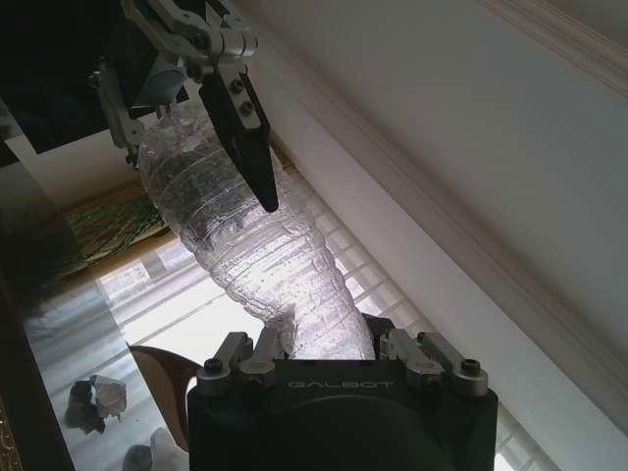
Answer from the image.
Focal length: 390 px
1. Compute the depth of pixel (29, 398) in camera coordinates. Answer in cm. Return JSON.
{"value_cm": 29.9}
